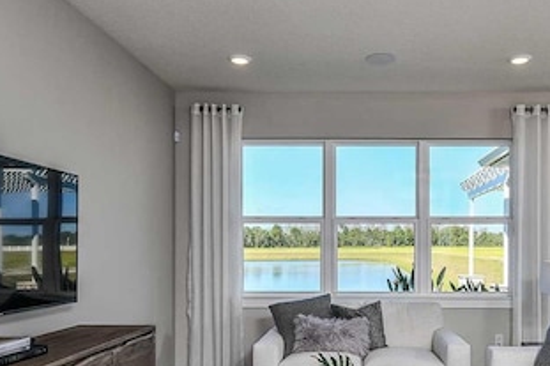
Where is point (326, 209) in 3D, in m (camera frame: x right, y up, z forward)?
(0.50, -0.26, 5.01)

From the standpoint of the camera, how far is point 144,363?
3044mm

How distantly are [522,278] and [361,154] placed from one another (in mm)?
1860

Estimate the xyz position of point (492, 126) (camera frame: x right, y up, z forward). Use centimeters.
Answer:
(202, 52, 480)

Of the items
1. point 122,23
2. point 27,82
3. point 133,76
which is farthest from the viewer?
point 133,76

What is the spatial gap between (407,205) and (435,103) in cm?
98

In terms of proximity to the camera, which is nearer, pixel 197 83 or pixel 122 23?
pixel 122 23

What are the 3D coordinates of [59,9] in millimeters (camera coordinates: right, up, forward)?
(-1182, 956, 3398)

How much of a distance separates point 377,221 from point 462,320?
3.97 ft

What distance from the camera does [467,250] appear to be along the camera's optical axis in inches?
189

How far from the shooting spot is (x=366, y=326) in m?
4.07

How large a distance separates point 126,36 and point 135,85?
1.73 feet

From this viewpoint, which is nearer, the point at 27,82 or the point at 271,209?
the point at 27,82

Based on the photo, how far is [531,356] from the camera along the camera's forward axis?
3.31 m

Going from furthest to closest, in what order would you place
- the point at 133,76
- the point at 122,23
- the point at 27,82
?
1. the point at 133,76
2. the point at 122,23
3. the point at 27,82

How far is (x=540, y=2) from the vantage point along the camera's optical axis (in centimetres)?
301

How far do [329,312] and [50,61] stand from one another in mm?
2617

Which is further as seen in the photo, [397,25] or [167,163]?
[167,163]

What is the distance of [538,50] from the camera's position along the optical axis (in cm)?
373

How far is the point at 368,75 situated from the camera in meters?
4.46

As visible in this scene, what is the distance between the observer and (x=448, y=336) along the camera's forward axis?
389 centimetres

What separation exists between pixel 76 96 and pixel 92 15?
1.65 feet

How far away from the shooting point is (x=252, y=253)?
16.7 ft
